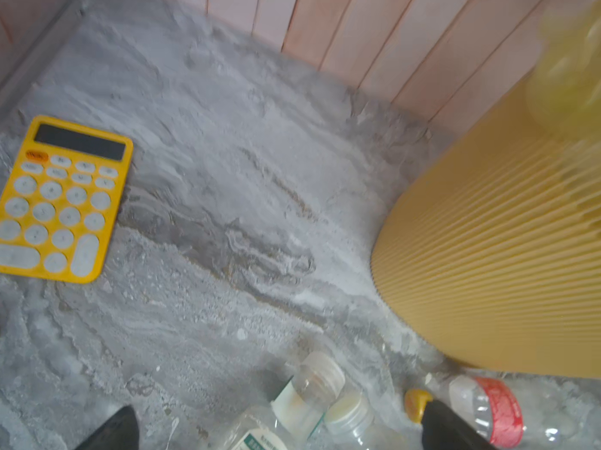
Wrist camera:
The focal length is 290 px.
How much does the wrist need to advance for the fingertips to be even with the yellow lattice bin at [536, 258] in mm? Roughly is fine. Write numbers in words.
One hundred three millimetres

How far apart sideways are the gripper tips and the yellow lattice bin, and in what direction in mm? Roughly is fine. Write numbers in words.
One hundred sixty-eight millimetres to the right

Compute the displacement from the fingertips to the yellow calculator in the end-effector frame. I need it in mm. Roughly is fine. Write numbers in words.
One hundred ninety-one millimetres to the left, three millimetres up and one hundred seventy-eight millimetres forward

